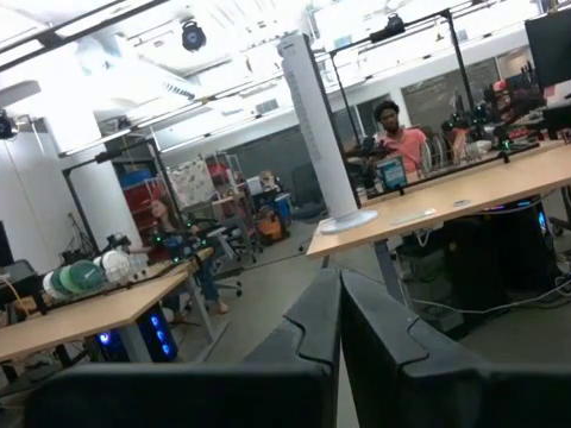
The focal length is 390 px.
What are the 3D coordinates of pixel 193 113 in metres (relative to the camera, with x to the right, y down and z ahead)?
(-1.193, -1.306, 5.080)

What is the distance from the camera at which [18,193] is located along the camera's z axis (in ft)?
15.159

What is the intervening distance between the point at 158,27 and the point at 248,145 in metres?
1.657

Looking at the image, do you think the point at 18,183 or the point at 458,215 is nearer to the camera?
the point at 458,215

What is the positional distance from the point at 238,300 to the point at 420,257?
223.4cm

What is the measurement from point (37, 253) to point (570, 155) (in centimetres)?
517.0

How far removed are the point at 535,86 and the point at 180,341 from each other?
122.47 inches

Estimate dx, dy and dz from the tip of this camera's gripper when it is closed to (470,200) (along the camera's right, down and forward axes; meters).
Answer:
(0.723, -0.075, 1.391)

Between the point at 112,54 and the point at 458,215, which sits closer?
the point at 458,215

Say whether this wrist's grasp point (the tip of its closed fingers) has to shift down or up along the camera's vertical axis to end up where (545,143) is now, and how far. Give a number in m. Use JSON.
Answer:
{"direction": "up", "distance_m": 0.424}

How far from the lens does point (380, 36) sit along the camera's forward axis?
274.4 cm

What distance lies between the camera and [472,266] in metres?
1.961

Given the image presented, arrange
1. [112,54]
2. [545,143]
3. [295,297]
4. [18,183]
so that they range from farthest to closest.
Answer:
[18,183] → [112,54] → [295,297] → [545,143]

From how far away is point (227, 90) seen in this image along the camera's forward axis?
493.5 centimetres

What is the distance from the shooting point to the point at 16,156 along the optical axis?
4.702 metres

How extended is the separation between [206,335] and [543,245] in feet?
7.765

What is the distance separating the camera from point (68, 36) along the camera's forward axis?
2413 mm

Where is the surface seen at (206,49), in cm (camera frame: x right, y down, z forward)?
(-95.1, -199.0, 470.8)

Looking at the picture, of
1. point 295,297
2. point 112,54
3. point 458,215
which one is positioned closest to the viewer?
point 458,215

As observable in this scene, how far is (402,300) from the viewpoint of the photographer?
178.9 centimetres

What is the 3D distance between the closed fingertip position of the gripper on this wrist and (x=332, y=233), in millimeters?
1638

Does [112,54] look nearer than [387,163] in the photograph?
No

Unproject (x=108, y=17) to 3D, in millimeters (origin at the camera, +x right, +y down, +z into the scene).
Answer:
(-1080, -1206, 2407)

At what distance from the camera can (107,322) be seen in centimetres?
192.4

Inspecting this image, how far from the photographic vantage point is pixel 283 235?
17.537 ft

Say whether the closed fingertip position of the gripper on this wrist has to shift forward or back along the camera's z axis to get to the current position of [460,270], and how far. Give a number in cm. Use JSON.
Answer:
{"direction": "forward", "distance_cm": 183.3}

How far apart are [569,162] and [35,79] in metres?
4.930
